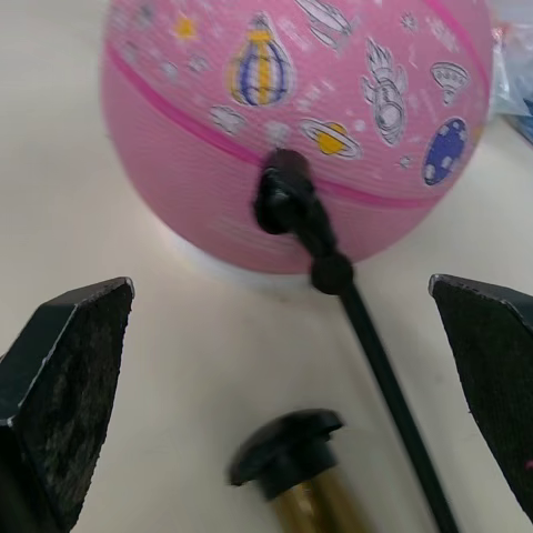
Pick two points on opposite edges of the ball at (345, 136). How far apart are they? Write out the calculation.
True span ≈ 14.6 cm
Edges: (111, 136), (479, 136)
Span in pixels = 479 − 111 = 368 px
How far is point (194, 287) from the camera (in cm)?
23.7
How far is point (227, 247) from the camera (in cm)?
18.2
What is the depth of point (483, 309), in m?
0.082
